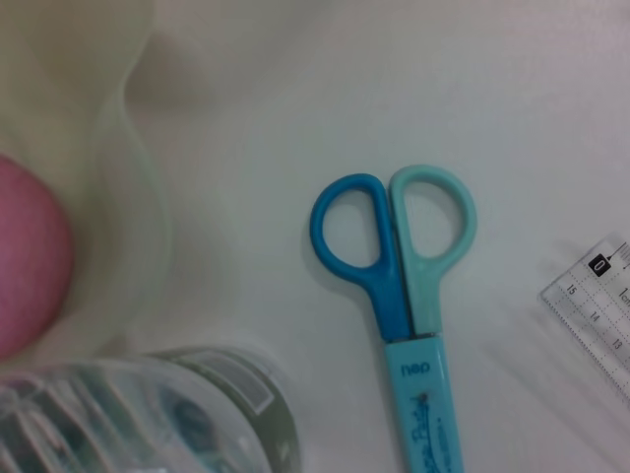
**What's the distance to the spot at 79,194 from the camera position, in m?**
It's about 0.205 meters away.

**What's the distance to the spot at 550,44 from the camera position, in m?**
It's about 0.204 meters away.

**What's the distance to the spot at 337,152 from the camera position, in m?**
It's about 0.203 meters away.

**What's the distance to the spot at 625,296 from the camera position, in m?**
It's about 0.173 meters away.

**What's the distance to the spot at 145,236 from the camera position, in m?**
It's about 0.202 meters away.

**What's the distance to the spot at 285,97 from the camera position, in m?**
It's about 0.207 meters away.

